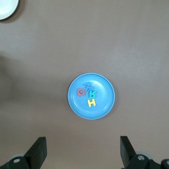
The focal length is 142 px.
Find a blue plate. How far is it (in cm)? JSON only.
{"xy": [103, 108], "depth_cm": 60.8}
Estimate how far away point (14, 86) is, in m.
0.636
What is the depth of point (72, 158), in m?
0.652
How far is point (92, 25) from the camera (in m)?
0.586
